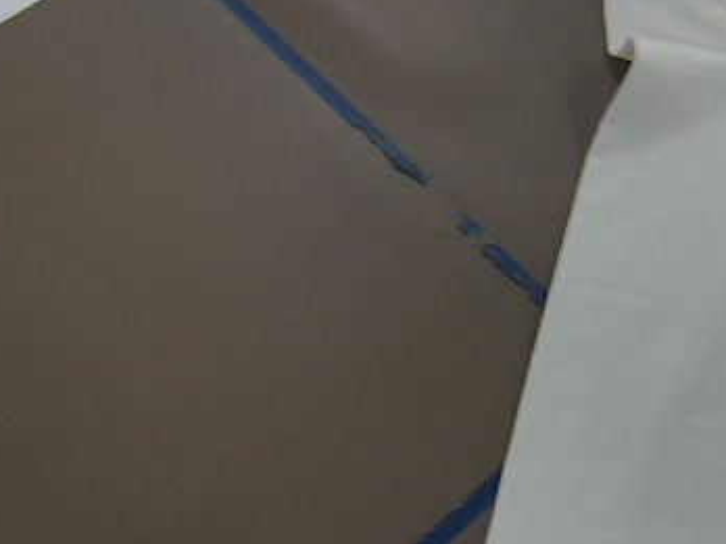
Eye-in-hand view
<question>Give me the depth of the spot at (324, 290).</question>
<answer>I'd say 502 mm.</answer>
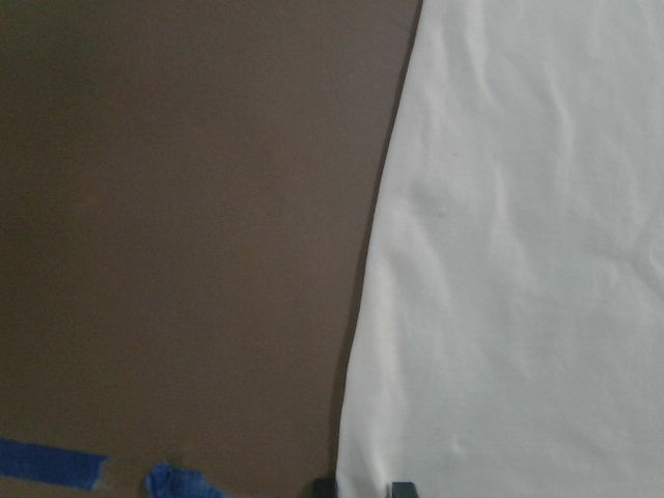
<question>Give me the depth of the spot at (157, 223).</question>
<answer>I'd say 154 mm.</answer>
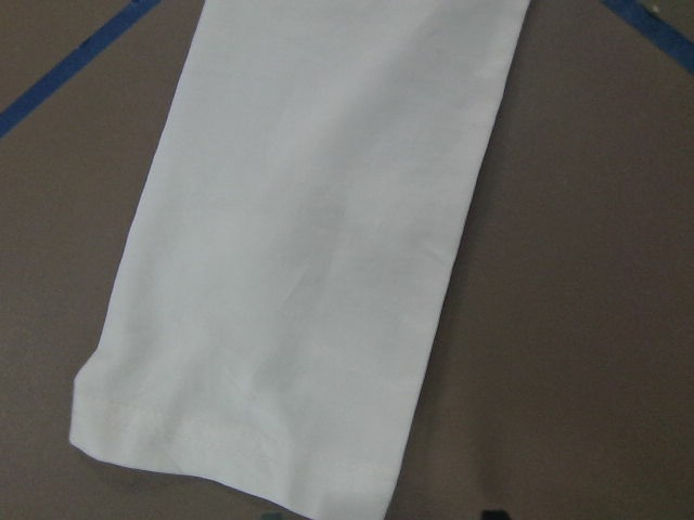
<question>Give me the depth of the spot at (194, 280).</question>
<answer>I'd say 187 mm.</answer>
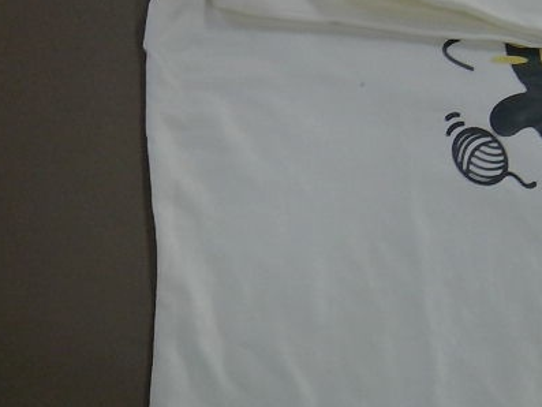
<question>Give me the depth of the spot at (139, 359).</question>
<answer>I'd say 200 mm.</answer>
